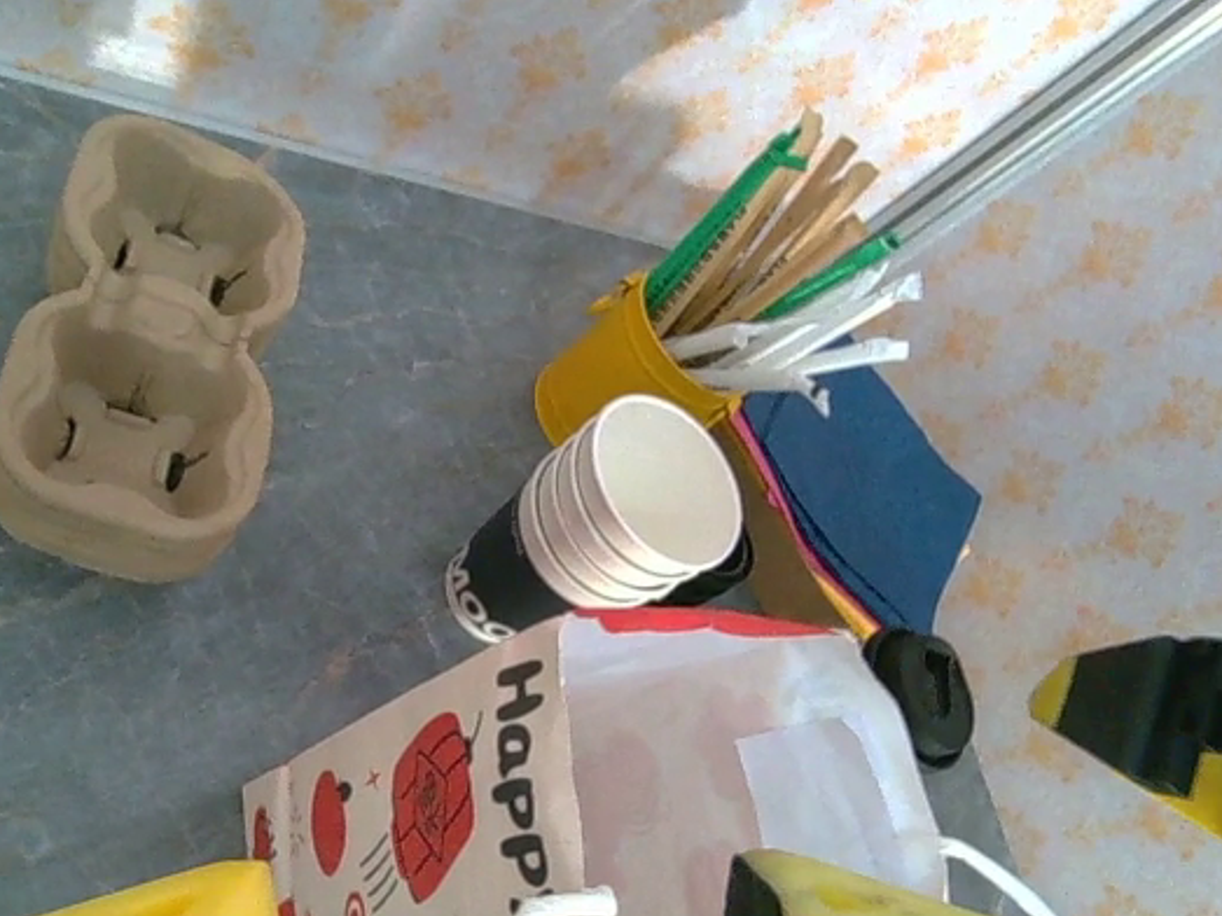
Operator: Let's figure out how wide the brown moulded-cardboard carrier is.
Robot: 9.9 cm
Operator: Farther one, the brown moulded-cardboard carrier or the bag?
Robot: the brown moulded-cardboard carrier
Operator: I'd like to know the distance between the bag @ (x=702, y=711) and the brown moulded-cardboard carrier @ (x=127, y=435).
Robot: 27.6 cm
